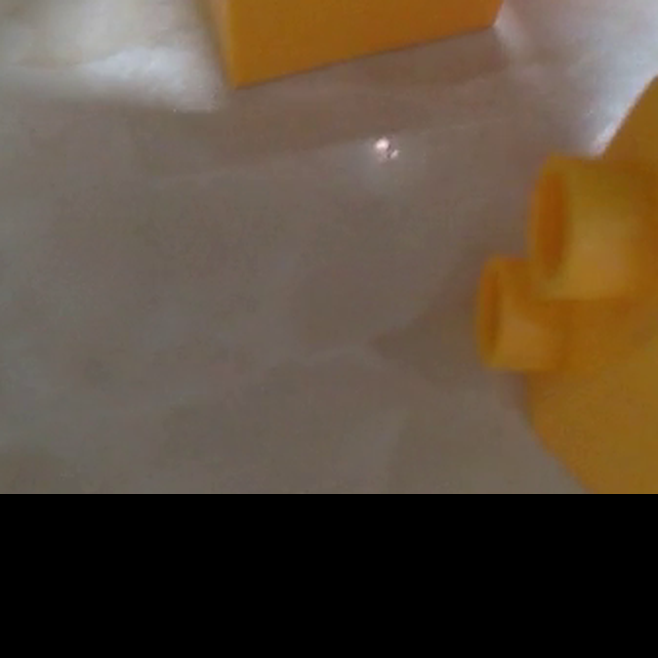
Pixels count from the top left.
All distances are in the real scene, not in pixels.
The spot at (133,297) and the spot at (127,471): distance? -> About 1.5 cm.
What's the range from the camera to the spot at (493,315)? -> Looks like 6.5 cm.
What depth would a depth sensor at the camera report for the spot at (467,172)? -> I'd estimate 8.0 cm.
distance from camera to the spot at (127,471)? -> Depth: 6.5 cm.
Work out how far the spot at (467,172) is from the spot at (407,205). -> Close to 0.8 cm.
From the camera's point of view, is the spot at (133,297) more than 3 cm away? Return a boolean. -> true
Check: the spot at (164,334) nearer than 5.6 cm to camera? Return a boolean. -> false
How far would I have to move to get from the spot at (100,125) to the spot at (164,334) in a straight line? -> Estimated: 2.4 cm.
